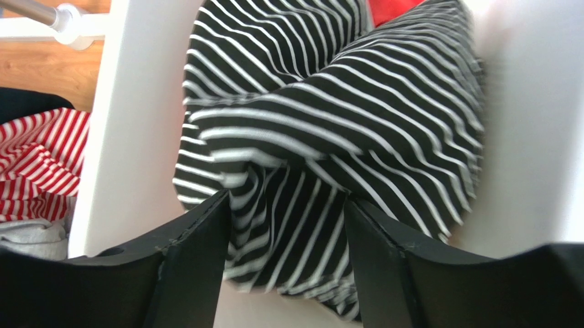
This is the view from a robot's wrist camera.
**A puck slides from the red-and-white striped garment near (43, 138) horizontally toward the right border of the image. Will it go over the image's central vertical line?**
yes

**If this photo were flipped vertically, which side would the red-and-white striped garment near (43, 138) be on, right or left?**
left

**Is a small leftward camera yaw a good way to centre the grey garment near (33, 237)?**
yes

